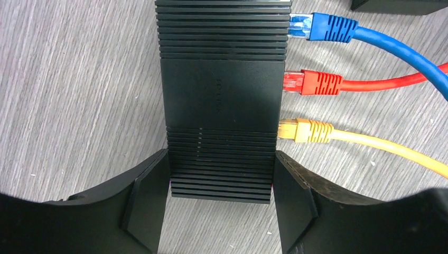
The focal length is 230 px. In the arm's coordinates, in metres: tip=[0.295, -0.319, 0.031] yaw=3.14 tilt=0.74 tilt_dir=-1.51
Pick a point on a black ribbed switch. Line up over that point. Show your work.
Black ribbed switch: pixel (222, 95)
Spot straight below the gripper: (219, 155)
Error right in the picture ≈ 0.004 m
Error up in the picture ≈ 0.038 m
Picture right, in the arm's axes = (cos(yaw), sin(yaw)) = (cos(3.14), sin(3.14)) = (-1.000, 0.002)
Picture up, in the arm's axes = (-sin(yaw), cos(yaw)) = (-0.002, -1.000)
Move = error right × picture right + error up × picture up = 0.004 × (-1.000, 0.002) + 0.038 × (-0.002, -1.000) = (-0.004, -0.038) m
Goal = tip + move = (0.295, -0.319) + (-0.004, -0.038) = (0.291, -0.357) m
Distance to move = √((-0.004)² + (-0.038)²) = 0.038 m
Lined up before moving (within 0.02 m)? 0.038 ≥ 0.02, so no
